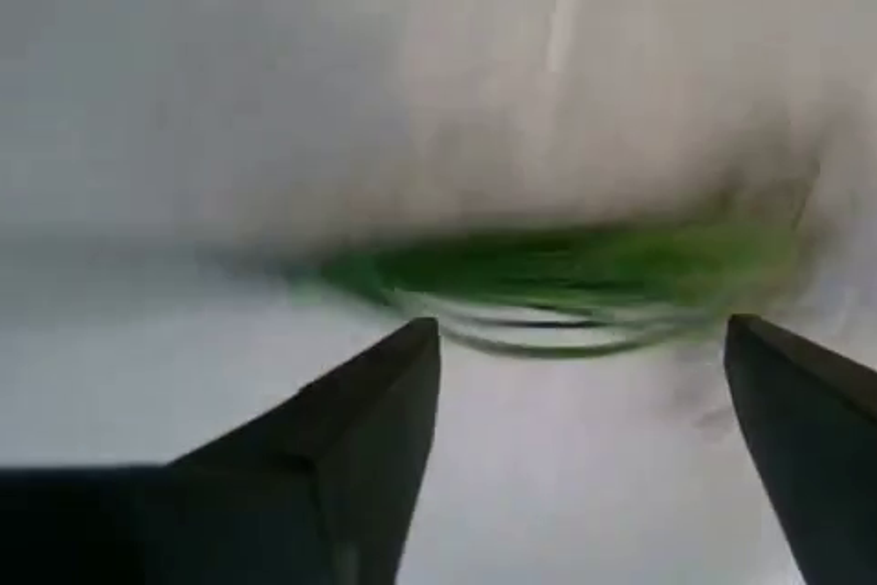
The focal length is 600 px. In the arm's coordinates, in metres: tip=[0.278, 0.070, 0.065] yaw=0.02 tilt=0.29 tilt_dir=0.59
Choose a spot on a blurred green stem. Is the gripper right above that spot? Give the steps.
Blurred green stem: pixel (545, 274)
Going straight down, the gripper lands at: (499, 263)
Offset right in the picture ≈ 0.015 m
Offset up in the picture ≈ -0.004 m
Picture right, in the arm's axes = (cos(yaw), sin(yaw)) = (cos(0.02), sin(0.02)) = (1.000, 0.020)
Picture up, in the arm's axes = (-sin(yaw), cos(yaw)) = (-0.020, 1.000)
Move = offset right * picture right + offset up * picture up = 0.015 * (1.000, 0.020) + (-0.004) * (-0.020, 1.000) = (0.015, -0.004) m
New position = tip + move = (0.278, 0.070) + (0.015, -0.004) = (0.293, 0.066) m
Distance to move = sqrt(0.015^2 + (-0.004)^2) = 0.016 m
Lined up (within 0.02 m)? 0.016 < 0.02, so yes
